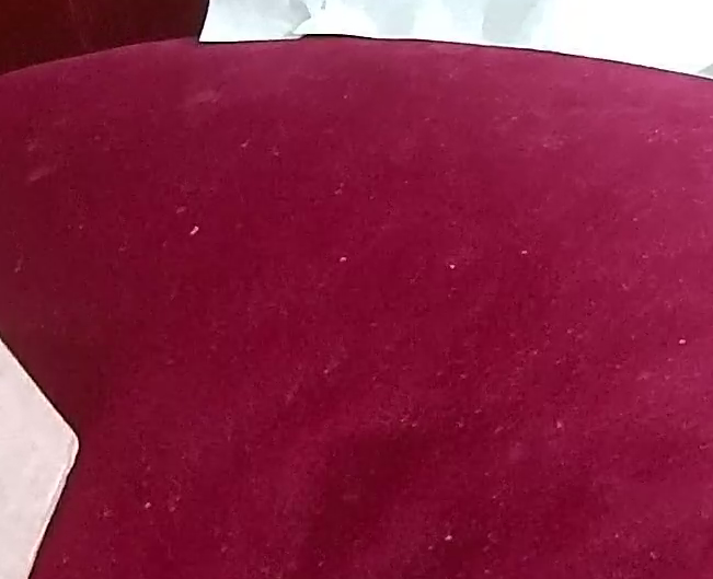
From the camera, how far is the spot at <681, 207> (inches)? 7.4 inches
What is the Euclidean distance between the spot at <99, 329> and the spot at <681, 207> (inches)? 6.9 inches
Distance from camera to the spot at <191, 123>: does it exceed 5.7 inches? Yes
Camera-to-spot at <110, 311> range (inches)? 7.7 inches
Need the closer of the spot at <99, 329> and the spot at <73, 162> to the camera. The spot at <99, 329>
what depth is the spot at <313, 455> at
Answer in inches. 5.9 inches
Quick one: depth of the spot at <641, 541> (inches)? 4.8 inches
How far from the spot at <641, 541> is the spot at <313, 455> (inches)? 2.9 inches
